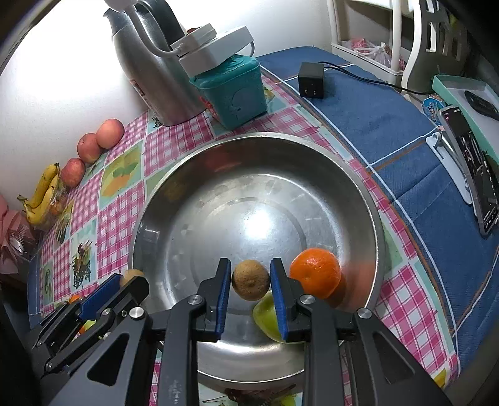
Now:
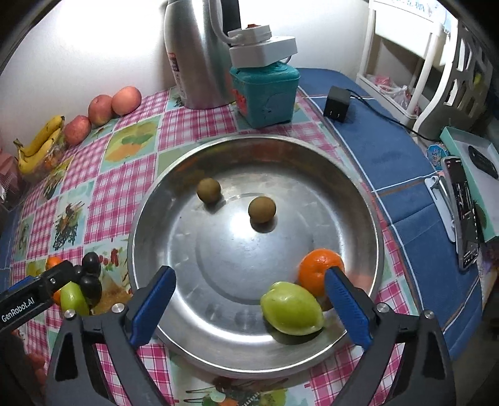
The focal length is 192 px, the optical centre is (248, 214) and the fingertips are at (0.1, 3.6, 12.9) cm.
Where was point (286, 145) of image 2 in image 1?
[258, 141]
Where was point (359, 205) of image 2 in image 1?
[349, 189]
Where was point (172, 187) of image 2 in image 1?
[159, 211]
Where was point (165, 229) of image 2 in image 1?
[160, 253]
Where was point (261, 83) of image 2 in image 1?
[220, 84]
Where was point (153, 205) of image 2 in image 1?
[145, 233]
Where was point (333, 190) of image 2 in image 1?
[318, 178]
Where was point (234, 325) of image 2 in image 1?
[235, 337]
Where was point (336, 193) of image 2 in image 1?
[322, 180]
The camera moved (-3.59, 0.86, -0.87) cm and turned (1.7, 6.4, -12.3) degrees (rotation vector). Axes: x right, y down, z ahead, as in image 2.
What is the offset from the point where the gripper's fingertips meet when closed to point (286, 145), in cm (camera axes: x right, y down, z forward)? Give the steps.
Same point in image 1: (258, 141)
Lens distortion: small
Corrected for the turn = (258, 141) rotated by (-1.7, -6.4, 12.3) degrees = (251, 149)
Parallax in x = 251 − 286 = -35 px
Pixels from centre = 251 − 248 = 3 px
Depth = (focal length × move right − pixels from centre × move ahead) / parallax = (192 × (-3.59) − 3 × (-0.87)) / (-35) = (-689.28 − (-2.61)) / (-35) = -686.67 / (-35) = 19.6 cm
Right of the camera ≈ 4.1 cm
Down from the camera ≈ -7.6 cm
Offset = (right, down, depth) − fingertips = (4.1, -7.6, 19.6) − (0.1, 3.6, 12.9) = (4.0, -11.2, 6.7) cm
Between the fingers? no
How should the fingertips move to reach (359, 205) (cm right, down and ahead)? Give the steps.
Same point in image 1: (349, 189)
Lens distortion: too large to triangulate
Depth ≈ 16.0 cm
Right of the camera ≈ 10.5 cm
Down from the camera ≈ -0.9 cm
Offset = (right, down, depth) − fingertips = (10.5, -0.9, 16.0) − (0.1, 3.6, 12.9) = (10.4, -4.5, 3.1) cm
Between the fingers? no
